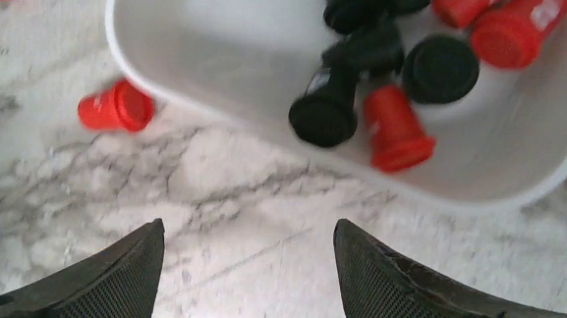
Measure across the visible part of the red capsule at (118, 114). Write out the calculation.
Real span ≈ 2.9 cm
Edge pixels: (105, 90), (127, 131)
Apparent span = √((127 − 105)² + (131 − 90)²) = 47 px
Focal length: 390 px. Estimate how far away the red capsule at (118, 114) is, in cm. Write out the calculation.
Depth = focal length × real span ÷ apparent span = 390 × 2.9 ÷ 47 = 24.1 cm
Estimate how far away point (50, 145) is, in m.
0.293
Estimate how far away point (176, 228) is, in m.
0.271
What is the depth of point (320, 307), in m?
0.250
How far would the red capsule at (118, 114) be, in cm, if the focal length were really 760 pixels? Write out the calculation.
Depth = focal length × real span ÷ apparent span = 760 × 2.9 ÷ 47 = 46.9 cm
